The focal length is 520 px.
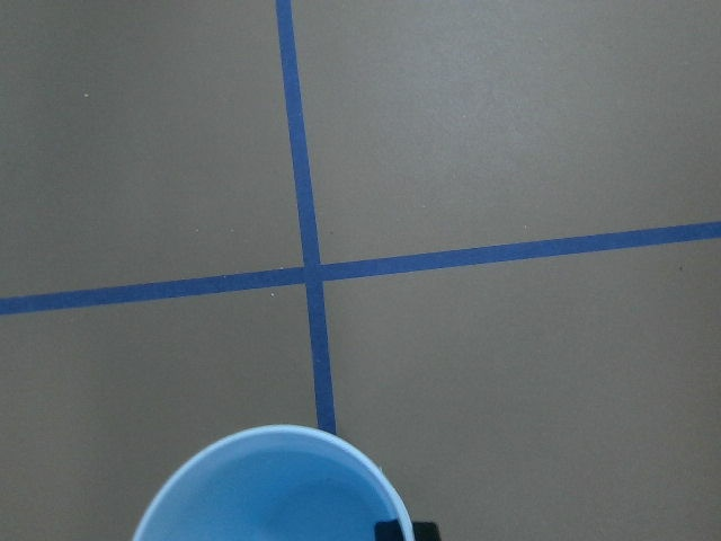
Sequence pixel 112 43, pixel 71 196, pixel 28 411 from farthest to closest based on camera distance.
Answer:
pixel 112 43 → pixel 71 196 → pixel 28 411

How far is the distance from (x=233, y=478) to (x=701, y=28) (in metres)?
0.389

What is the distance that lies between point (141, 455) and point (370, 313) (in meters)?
0.149

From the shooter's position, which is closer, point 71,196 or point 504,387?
point 504,387

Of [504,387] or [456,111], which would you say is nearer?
[504,387]

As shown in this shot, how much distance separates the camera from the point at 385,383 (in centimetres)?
29.4

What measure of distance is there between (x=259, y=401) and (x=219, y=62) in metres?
0.215

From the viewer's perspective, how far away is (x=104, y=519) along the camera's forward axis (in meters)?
0.279

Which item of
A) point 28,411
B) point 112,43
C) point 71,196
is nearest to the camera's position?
point 28,411

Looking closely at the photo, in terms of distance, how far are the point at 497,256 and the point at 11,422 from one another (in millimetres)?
292

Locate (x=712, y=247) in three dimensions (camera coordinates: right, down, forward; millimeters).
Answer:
(210, -13, 310)

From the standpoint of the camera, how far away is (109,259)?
0.308 meters

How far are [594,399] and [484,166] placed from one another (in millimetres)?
150

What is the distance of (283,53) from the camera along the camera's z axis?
1.101ft

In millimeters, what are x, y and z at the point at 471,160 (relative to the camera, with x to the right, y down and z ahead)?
(68, -67, 321)

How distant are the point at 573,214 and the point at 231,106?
22.2cm

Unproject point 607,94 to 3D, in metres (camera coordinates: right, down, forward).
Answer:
(0.157, -0.111, 0.330)

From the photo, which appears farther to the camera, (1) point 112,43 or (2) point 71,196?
(1) point 112,43

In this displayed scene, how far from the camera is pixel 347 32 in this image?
1.112 ft

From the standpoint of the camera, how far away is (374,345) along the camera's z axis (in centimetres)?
29.8

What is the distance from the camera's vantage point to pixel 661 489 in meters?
0.282

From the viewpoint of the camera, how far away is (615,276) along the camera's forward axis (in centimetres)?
30.6

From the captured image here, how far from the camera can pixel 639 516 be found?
27.9cm
